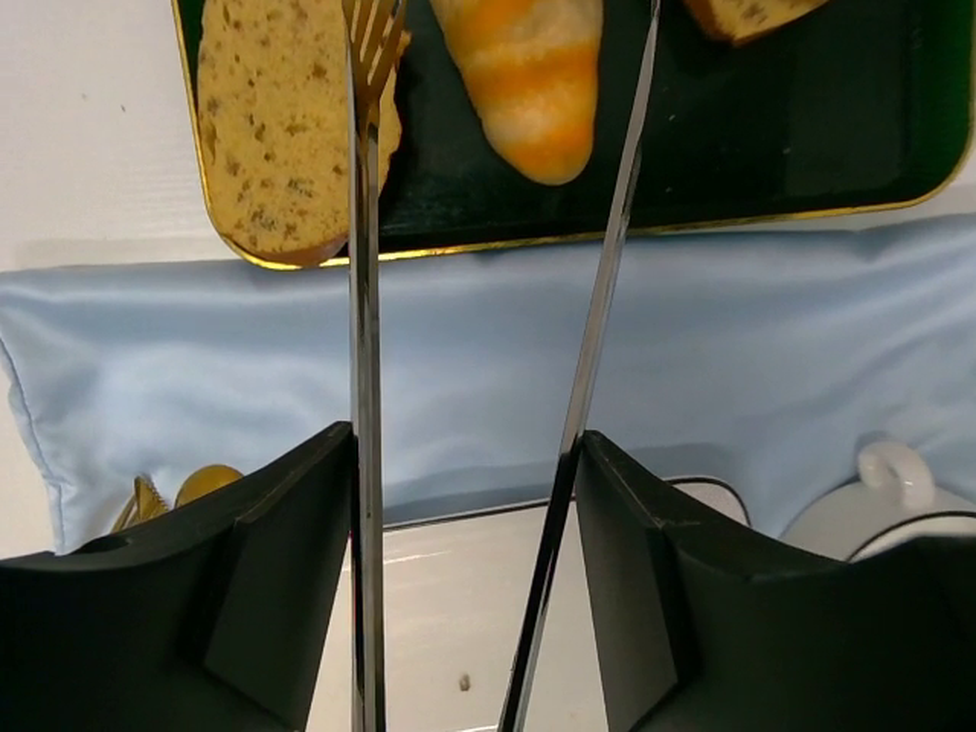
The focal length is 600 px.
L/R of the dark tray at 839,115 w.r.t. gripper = Right.
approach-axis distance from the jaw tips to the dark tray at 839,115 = 16 centimetres.
